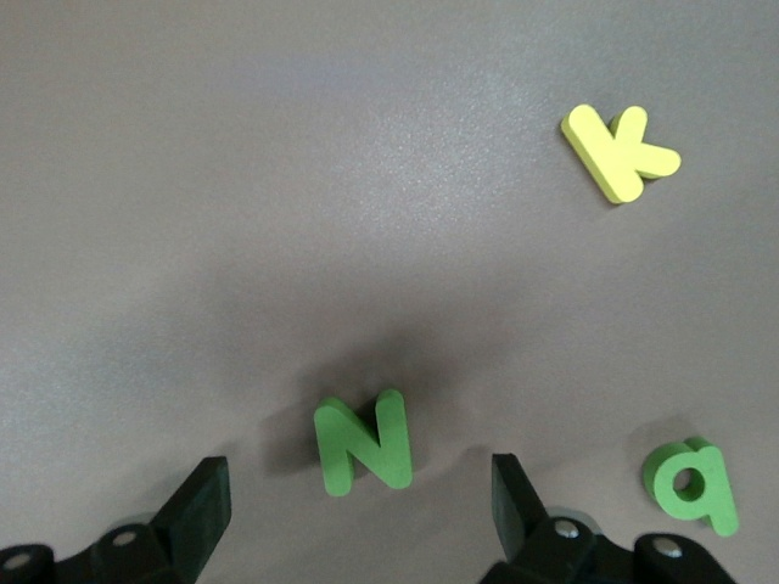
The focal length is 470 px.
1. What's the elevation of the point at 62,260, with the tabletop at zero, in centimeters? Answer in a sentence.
Its height is 0.0 cm.
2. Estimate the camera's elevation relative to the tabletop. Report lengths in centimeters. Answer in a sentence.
The camera is at 15.3 cm.
